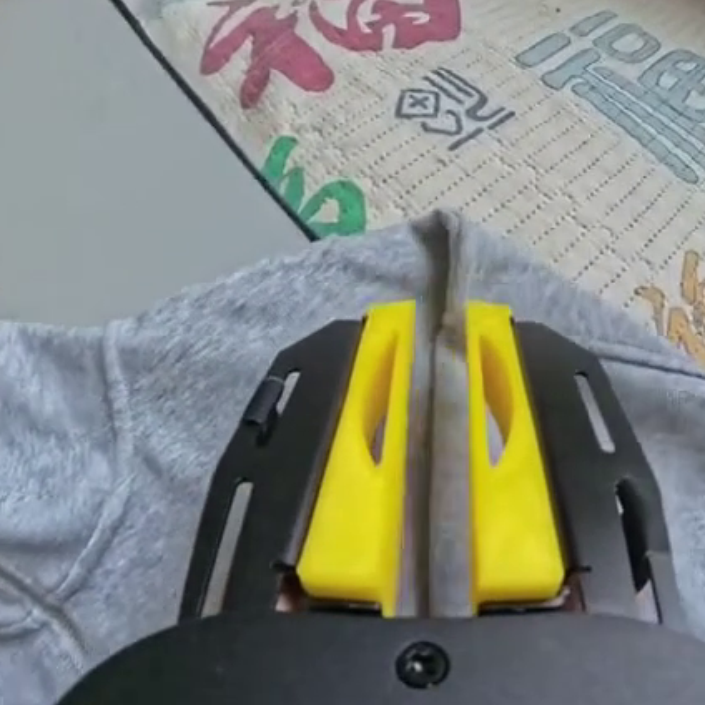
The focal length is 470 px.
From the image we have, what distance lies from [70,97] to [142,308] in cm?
24.0

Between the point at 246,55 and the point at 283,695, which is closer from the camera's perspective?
the point at 283,695

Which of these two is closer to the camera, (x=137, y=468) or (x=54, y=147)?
(x=137, y=468)

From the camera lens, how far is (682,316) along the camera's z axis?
7.34 inches

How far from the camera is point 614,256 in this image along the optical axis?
0.202m

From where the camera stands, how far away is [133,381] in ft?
0.653

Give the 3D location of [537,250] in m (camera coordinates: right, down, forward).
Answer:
(0.089, -0.049, 0.209)

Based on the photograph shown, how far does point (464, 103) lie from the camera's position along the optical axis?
247mm

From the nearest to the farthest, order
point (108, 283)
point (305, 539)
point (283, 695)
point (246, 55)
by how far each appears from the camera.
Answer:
1. point (283, 695)
2. point (305, 539)
3. point (108, 283)
4. point (246, 55)

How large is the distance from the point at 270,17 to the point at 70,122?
0.175 meters

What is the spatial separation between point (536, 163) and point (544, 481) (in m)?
0.208

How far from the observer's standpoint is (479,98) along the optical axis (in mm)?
247

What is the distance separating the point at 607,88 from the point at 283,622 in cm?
32.1

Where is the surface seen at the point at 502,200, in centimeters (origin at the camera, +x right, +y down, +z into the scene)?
(7.6, -7.8, 22.1)

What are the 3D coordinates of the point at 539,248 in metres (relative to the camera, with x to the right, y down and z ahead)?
(0.090, -0.050, 0.209)

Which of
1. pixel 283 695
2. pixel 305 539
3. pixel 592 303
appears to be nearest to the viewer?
pixel 283 695

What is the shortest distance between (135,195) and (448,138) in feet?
0.612

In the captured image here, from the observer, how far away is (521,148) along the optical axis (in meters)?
0.231

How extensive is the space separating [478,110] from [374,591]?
0.261 metres

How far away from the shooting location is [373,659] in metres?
0.051

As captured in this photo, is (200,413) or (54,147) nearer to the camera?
(200,413)

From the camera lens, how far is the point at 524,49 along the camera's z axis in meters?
0.259

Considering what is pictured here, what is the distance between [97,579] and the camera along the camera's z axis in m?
0.182
